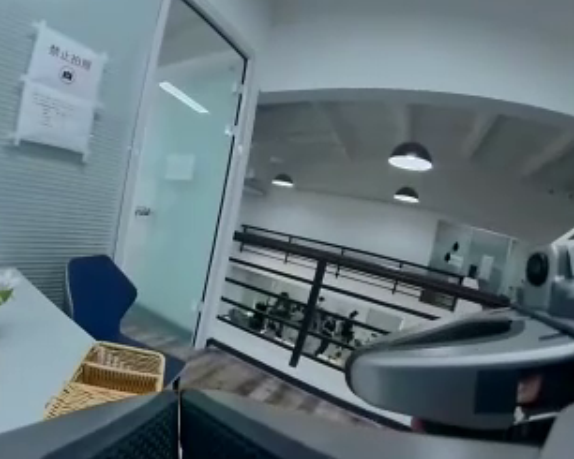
Of the surface at [44, 117] and the surface at [391, 188], the one with the larger depth is the surface at [391, 188].
Straight-line distance, the surface at [57, 137] to the surface at [301, 42]: 6.7 feet.
The surface at [301, 42] lies at roughly 7.1 feet from the camera.
The segment joining the surface at [349, 34] and the surface at [182, 326] has a length of 8.5 feet.
From the viewpoint of this photo, the surface at [349, 34] is 6.7 feet away.
Of the surface at [182, 326] and the surface at [74, 133], the camera is farther from the surface at [182, 326].
Measured in 3D, the distance from the surface at [391, 188] to the surface at [44, 117] is 15.9 feet.
